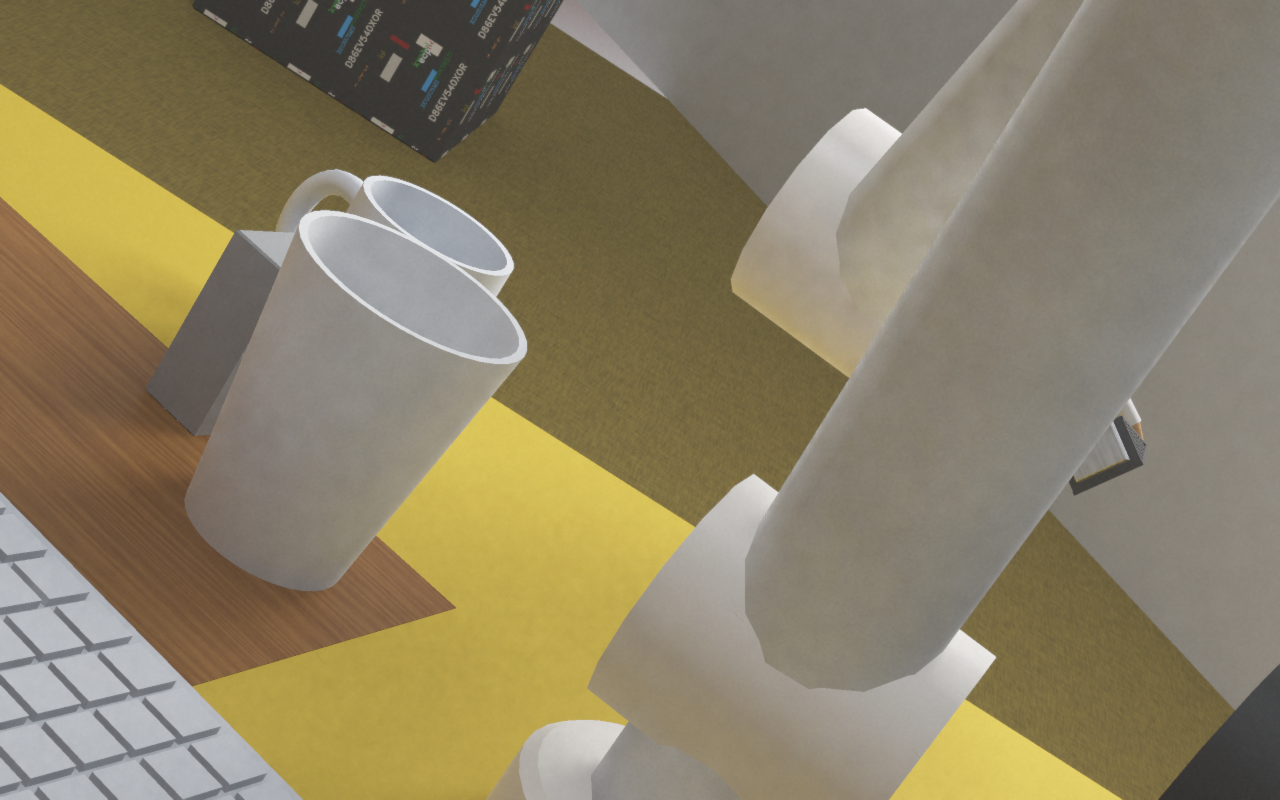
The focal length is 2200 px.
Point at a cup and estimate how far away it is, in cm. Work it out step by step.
Position in the image: (345, 398)
Endpoints: (287, 587), (429, 248)
Apparent size = √((429 − 287)² + (587 − 248)²) = 368 px
Physical size ≈ 12.4 cm
Distance from the camera = focal length × physical size / apparent size = 2200 × 12.4 / 368 = 74.1 cm
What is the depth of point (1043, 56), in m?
0.559
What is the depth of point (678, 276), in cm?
391.9
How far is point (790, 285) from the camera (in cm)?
74.9
